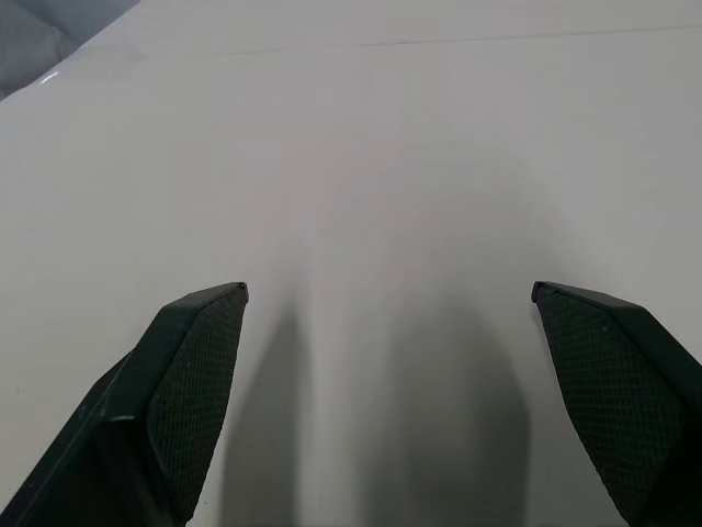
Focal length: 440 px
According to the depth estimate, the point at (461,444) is 9.7 cm from the camera.
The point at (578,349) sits 8.1 cm from the camera.
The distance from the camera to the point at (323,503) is 9.2 cm.
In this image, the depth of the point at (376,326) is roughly 11.9 cm.
